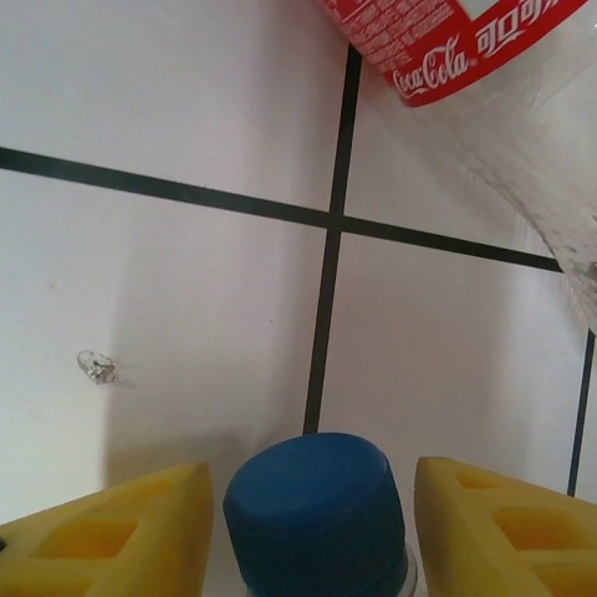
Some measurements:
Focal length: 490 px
fingertips to the red-label bottle at (525, 126) (inches; count right and down and forward as positive):
[+2.5, -2.2, +3.2]
camera range to the blue bottle cap at (316, 509) (inches):
2.9
